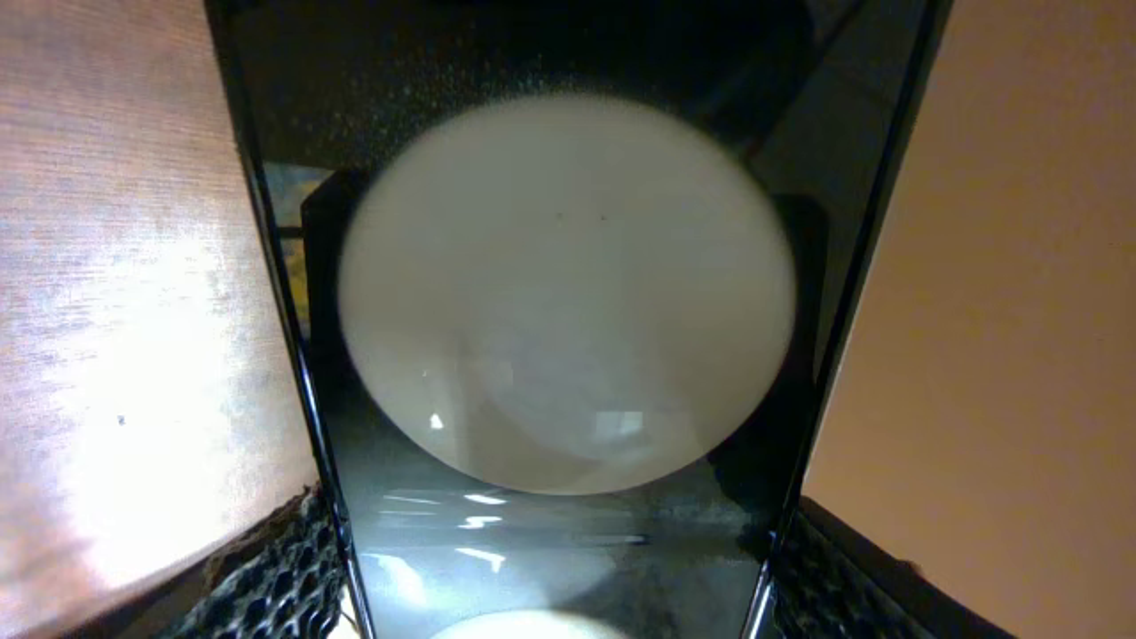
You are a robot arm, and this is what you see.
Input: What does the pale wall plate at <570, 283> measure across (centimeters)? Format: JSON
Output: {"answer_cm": 5.7}
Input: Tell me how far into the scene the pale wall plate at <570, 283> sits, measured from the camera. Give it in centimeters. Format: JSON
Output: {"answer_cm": 7.3}
